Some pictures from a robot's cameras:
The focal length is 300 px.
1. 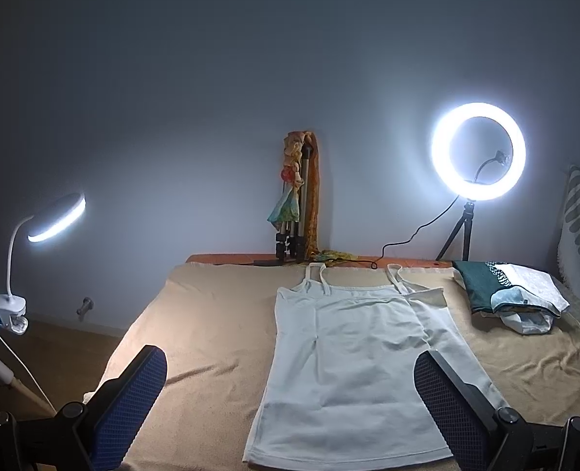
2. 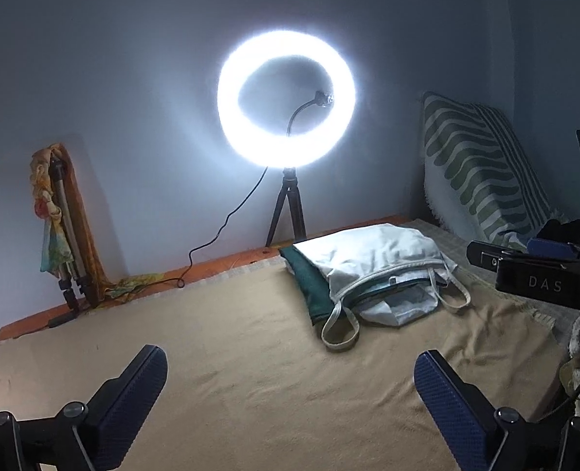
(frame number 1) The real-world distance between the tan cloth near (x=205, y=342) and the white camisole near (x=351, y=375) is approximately 248 mm.
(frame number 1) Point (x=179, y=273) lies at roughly 694 mm from the camera.
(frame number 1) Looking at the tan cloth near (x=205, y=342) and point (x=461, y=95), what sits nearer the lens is the tan cloth near (x=205, y=342).
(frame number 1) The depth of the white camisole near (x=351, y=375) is 396 mm.
